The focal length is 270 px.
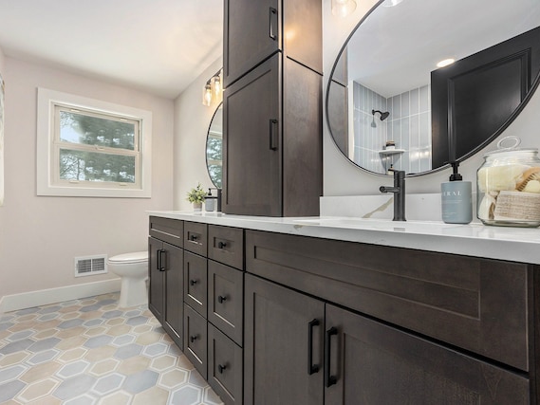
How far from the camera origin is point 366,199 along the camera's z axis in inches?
50.3

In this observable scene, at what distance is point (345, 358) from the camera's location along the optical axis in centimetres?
70

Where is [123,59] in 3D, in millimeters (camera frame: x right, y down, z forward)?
(-1392, -1361, 2488)

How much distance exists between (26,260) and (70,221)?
51 centimetres

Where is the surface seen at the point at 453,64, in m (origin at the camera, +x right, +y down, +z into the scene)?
(0.69, -0.52, 1.06)

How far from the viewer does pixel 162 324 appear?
1.84 m

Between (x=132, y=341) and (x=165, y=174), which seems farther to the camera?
(x=165, y=174)

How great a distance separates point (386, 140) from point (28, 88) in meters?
3.25

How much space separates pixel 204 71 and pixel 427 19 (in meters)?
2.13

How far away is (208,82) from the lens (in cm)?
247

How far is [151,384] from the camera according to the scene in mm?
1435

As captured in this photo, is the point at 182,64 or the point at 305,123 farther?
the point at 182,64

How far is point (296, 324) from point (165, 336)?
156cm

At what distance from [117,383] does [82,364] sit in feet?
1.16

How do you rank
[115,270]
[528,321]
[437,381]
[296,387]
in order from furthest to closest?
[115,270], [296,387], [437,381], [528,321]

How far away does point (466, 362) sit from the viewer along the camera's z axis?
1.68 feet

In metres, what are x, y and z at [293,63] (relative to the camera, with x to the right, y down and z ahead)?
(0.12, -0.70, 1.37)

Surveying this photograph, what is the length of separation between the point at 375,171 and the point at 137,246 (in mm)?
2860

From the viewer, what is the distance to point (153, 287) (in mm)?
2049

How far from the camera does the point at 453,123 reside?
1.05 metres

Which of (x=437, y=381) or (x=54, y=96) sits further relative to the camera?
(x=54, y=96)

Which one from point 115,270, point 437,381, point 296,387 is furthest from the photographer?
point 115,270

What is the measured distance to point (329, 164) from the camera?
1491 millimetres
